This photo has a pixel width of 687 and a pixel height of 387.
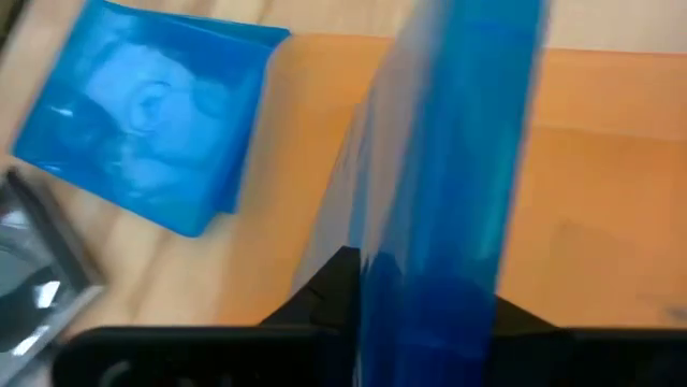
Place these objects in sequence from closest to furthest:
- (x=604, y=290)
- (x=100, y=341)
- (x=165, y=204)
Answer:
(x=100, y=341)
(x=604, y=290)
(x=165, y=204)

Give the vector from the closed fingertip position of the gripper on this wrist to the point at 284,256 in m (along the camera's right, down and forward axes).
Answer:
(-0.049, 0.019, 0.109)

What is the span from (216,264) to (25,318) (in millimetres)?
138

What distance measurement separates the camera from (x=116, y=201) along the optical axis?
0.737 ft

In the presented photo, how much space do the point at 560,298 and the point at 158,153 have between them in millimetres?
256

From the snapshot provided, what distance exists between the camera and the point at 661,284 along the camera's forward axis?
0.181 meters

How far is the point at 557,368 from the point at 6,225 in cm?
34.4

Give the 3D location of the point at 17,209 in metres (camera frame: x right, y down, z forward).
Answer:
(-0.240, 0.010, 0.253)

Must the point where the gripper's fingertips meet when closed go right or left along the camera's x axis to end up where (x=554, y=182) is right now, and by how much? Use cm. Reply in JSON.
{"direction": "right", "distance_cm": 10.8}

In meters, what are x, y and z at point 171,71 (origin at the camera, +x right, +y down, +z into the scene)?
(-0.118, -0.083, 0.233)

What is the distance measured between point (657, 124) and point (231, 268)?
26.3 centimetres

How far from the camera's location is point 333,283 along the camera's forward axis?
0.076 meters

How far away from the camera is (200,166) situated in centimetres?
22.2

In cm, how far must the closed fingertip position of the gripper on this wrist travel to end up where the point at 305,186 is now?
12.1

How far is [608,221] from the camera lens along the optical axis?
0.190 meters

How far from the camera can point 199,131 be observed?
22.5 cm

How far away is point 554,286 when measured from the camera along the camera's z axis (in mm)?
191

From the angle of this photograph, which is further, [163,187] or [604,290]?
[163,187]

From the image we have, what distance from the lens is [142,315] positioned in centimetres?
22.8

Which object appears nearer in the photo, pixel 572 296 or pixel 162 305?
pixel 572 296

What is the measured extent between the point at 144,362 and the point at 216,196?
0.652 ft

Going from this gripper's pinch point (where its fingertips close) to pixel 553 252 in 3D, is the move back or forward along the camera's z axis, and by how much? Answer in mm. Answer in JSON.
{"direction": "forward", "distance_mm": 84}

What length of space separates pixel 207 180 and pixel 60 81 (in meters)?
0.136

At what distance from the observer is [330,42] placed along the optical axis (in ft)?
0.767

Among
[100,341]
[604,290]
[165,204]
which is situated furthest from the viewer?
[165,204]

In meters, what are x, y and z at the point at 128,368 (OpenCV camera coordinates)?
(-0.023, 0.018, 0.036)

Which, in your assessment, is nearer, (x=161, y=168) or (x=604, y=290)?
(x=604, y=290)
